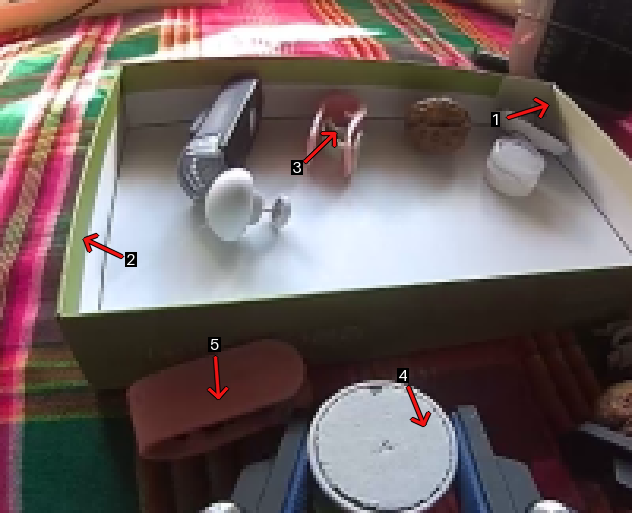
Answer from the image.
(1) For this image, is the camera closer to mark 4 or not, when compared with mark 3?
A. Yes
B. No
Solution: A.
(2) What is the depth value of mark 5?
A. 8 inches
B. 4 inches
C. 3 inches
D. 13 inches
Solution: B.
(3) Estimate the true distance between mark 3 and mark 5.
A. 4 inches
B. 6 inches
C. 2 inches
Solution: B.
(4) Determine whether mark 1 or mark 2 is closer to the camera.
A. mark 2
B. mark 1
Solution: A.
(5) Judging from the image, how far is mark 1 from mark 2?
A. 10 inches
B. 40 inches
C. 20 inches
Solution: A.
